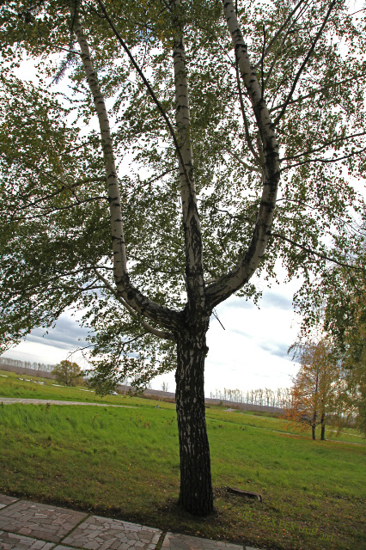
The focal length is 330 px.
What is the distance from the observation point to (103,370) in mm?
8148

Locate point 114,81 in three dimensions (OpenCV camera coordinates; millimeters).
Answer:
(-1357, -3848, 6555)

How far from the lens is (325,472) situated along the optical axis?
40.6ft

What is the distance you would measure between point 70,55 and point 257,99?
15.0 ft

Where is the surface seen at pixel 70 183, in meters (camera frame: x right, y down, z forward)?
(-2.18, -1.78, 6.41)

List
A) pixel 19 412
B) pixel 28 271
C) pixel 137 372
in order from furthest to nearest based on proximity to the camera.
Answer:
pixel 19 412 > pixel 137 372 > pixel 28 271

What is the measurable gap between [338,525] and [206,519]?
266 cm

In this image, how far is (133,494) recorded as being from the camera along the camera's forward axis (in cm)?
585

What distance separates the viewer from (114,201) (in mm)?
5938

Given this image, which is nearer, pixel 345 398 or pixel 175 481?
pixel 175 481

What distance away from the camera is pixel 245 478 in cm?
896

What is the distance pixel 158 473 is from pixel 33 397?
573 inches

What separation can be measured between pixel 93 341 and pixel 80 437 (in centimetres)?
480

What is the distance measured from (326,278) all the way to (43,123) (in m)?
6.19

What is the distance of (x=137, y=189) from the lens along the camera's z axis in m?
7.28

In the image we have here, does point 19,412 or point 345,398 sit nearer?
point 19,412

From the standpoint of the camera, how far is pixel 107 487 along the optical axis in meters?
6.07

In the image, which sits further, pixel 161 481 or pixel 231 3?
pixel 161 481

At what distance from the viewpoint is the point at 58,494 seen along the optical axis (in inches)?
209

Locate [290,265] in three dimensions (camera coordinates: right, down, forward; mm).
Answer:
(2481, -227, 7594)

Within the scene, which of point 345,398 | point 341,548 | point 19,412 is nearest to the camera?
point 341,548

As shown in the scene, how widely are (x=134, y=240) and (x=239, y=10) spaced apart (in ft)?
16.0

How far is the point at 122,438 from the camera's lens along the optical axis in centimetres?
1197
